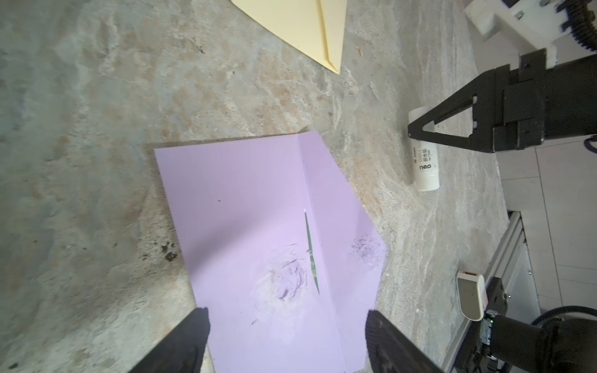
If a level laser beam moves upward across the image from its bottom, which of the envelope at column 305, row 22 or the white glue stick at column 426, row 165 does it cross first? the white glue stick
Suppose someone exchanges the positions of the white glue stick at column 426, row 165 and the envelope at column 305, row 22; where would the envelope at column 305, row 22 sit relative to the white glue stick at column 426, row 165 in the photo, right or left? right
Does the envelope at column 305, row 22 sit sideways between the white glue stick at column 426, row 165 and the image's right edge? no
